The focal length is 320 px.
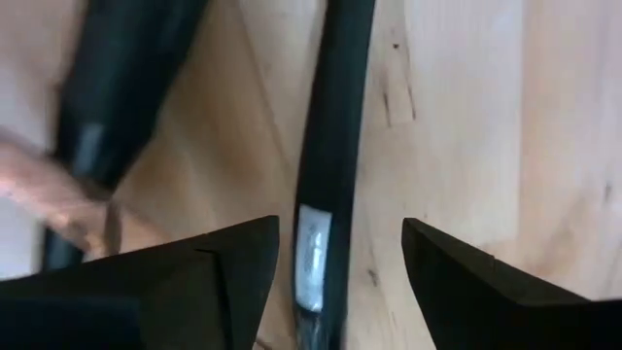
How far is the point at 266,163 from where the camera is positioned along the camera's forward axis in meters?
0.123

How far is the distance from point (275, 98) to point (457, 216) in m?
0.097

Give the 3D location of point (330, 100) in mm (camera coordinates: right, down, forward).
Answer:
(6, -24, 102)

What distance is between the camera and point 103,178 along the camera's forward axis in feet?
0.303

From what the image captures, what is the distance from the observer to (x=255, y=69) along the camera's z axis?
11.0 centimetres

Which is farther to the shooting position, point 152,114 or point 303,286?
point 303,286

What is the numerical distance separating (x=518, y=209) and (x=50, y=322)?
169 mm

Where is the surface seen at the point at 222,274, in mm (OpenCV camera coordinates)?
(-19, 20, 66)

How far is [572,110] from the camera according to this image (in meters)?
0.131

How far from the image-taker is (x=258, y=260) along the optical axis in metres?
0.081

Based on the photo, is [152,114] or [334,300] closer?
[152,114]

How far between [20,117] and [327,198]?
10.7 cm

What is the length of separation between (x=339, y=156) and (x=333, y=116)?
1.3cm

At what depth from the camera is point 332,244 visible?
4.35 inches

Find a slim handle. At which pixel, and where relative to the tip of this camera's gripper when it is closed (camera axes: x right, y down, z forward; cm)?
[330, 146], offset (-0.4, -2.8, -0.5)

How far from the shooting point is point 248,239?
0.084 m

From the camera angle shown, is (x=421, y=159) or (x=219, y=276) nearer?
(x=219, y=276)

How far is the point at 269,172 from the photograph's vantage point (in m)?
0.125
